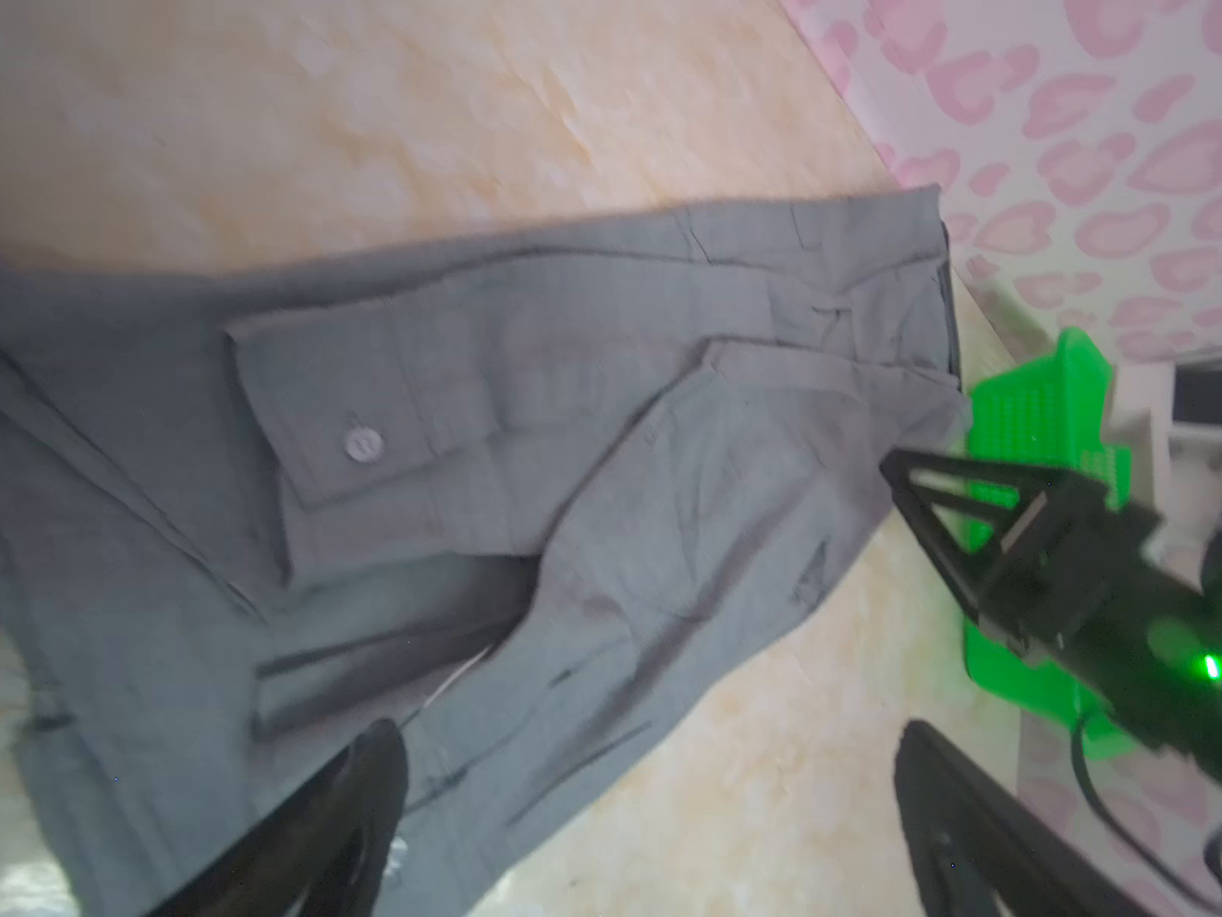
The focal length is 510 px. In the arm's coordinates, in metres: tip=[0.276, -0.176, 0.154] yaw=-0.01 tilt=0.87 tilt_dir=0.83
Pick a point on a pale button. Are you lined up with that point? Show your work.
Pale button: at (361, 441)
Spot straight below the gripper: (416, 636)
Gap right in the image ≈ -0.027 m
Gap up in the image ≈ 0.070 m
Image right, in the arm's axes = (cos(yaw), sin(yaw)) = (cos(-0.01), sin(-0.01)) = (1.000, -0.010)
Image up, in the arm's axes = (-sin(yaw), cos(yaw)) = (0.010, 1.000)
Move = gap right · image right + gap up · image up = -0.027 · (1.000, -0.010) + 0.070 · (0.010, 1.000) = (-0.026, 0.070) m
Goal = tip + move = (0.276, -0.176) + (-0.026, 0.070) = (0.250, -0.106) m
Length of the move = √((-0.026)² + 0.070²) = 0.075 m
Lined up (within 0.02 m)? 0.075 ≥ 0.02, so no
